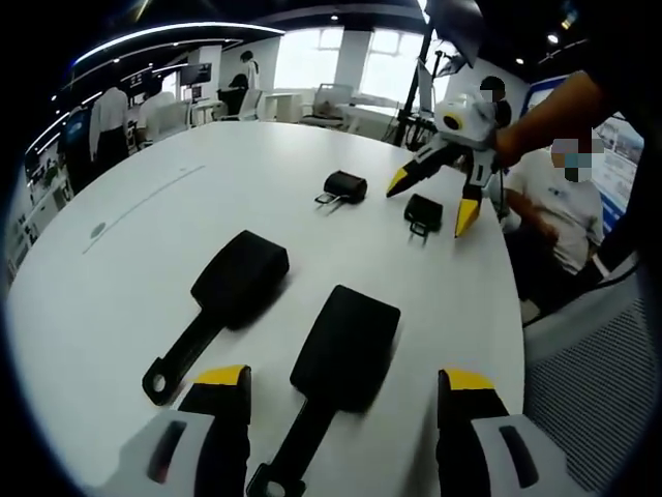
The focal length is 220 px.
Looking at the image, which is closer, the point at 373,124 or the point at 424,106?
the point at 424,106

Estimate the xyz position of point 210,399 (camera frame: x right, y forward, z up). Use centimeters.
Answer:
(-5.3, 6.5, -5.4)

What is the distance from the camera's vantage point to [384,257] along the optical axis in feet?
0.735

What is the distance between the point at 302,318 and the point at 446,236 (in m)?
0.220

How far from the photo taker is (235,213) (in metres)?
0.244

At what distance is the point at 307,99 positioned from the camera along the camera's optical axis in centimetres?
352.6

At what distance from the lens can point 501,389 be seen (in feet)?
0.430

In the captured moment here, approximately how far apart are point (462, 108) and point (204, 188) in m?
0.382

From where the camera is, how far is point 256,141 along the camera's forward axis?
472mm

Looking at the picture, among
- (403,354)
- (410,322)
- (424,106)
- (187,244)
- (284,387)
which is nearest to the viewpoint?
(284,387)

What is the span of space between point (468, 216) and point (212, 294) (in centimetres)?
27.6

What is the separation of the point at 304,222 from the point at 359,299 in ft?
0.454

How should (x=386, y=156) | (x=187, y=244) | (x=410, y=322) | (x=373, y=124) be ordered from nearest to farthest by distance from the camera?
(x=410, y=322)
(x=187, y=244)
(x=386, y=156)
(x=373, y=124)

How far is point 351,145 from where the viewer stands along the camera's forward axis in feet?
1.672

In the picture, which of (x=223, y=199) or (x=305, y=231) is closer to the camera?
(x=305, y=231)

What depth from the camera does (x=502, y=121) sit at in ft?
0.614

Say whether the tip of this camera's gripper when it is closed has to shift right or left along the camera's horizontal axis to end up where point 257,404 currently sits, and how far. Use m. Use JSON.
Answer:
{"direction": "left", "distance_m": 0.057}

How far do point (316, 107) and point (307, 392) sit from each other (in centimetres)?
286.7

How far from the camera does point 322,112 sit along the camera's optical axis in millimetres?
2160

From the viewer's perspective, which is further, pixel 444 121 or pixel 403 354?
pixel 444 121

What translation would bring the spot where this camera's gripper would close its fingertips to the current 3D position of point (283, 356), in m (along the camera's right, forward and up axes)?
(-0.043, 0.024, -0.004)

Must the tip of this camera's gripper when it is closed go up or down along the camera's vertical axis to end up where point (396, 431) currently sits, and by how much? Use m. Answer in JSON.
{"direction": "down", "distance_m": 0.050}

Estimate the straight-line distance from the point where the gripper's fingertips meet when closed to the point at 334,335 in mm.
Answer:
21

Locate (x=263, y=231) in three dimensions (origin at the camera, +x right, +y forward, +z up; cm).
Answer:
(-8.4, 22.7, 3.9)

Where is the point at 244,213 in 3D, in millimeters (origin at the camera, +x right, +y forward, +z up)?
(-118, 245, 65)

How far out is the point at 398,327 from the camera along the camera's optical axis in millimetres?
169

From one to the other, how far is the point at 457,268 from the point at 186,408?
0.267 meters
